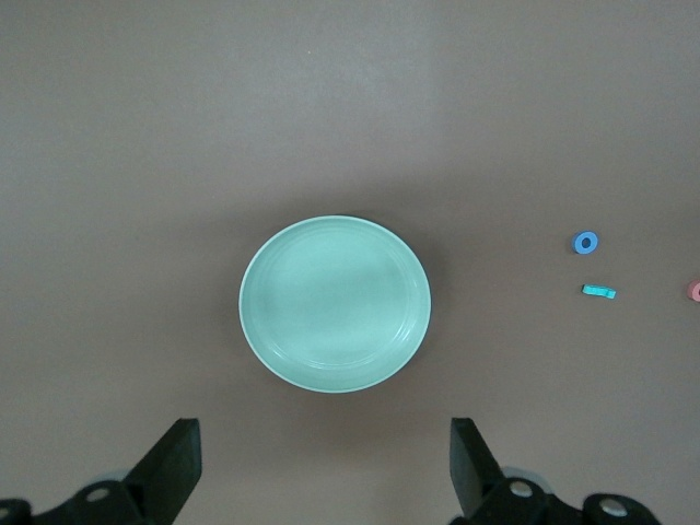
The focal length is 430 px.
> Tell me if pixel <111, 149> is farther away than pixel <172, 382>.
Nope
> Tell me if pixel <66, 112> is farther away than pixel <537, 491>.
Yep
> Tell me if pixel <321, 167> is farther away than pixel <77, 422>.
Nope
> Quick one: depth of pixel <396, 186>?
431 mm
> What's the 3D distance pixel <537, 491> to pixel <172, 382>?
462 mm
